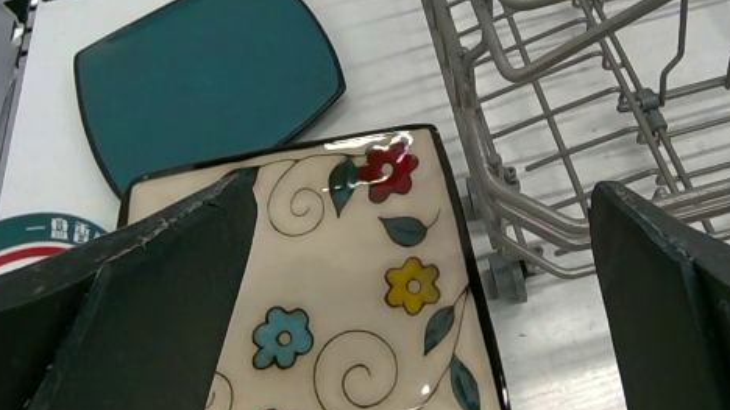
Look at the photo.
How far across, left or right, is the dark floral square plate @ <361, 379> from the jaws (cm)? Left: 3.8 centimetres.
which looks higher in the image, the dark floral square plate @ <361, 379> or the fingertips The fingertips.
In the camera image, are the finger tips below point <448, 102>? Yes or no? Yes.
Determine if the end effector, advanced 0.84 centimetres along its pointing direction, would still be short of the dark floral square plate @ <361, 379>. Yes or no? Yes.
